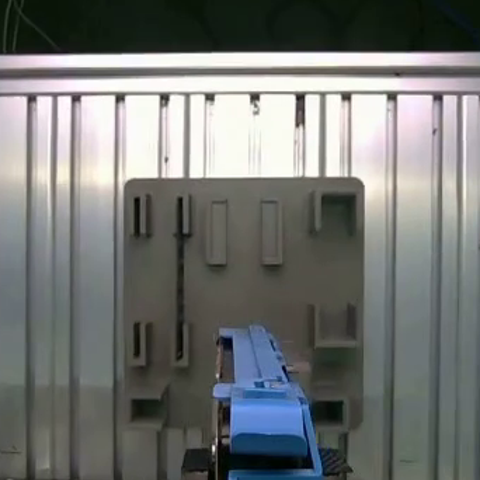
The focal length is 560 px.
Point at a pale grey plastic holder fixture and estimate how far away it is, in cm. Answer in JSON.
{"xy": [271, 246], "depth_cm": 47.1}
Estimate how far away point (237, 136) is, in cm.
49.0
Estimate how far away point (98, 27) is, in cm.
133.5
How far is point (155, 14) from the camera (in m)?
1.327
